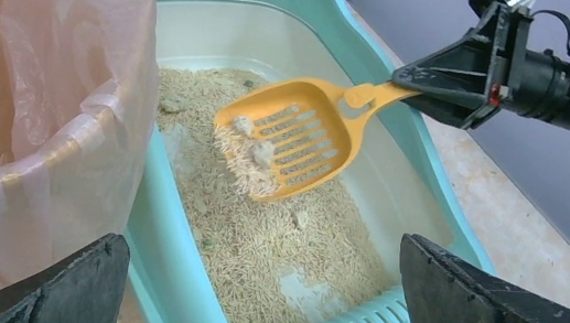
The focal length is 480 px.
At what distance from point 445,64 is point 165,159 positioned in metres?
0.26

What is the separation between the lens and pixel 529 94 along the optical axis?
17.01 inches

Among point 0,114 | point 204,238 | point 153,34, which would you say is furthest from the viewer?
point 204,238

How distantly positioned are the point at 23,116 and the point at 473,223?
1.870 feet

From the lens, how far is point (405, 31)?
2.956 ft

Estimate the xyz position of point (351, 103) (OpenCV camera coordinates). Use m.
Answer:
(0.055, -0.049, 0.409)

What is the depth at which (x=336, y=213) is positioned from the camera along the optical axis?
552 mm

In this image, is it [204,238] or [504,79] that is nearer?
[504,79]

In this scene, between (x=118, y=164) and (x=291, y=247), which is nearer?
(x=118, y=164)

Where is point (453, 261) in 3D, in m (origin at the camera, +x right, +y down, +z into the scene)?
(0.041, 0.025, 0.118)

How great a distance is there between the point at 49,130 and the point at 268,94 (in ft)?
0.72

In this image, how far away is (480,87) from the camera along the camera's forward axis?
1.387 ft

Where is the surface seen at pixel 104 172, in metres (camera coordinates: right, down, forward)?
(-0.060, 0.004, 0.155)

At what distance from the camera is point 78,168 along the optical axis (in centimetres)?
14.0

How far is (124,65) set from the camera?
15.6 centimetres

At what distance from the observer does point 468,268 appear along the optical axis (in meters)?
0.11

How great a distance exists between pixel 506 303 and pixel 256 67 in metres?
0.58

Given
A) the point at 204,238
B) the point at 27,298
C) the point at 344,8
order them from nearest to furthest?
the point at 27,298, the point at 204,238, the point at 344,8

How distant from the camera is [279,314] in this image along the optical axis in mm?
446

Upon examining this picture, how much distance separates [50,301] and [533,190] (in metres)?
0.84

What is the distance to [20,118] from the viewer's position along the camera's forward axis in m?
0.25

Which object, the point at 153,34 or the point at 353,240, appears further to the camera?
the point at 353,240

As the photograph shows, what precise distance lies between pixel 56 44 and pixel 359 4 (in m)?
0.84
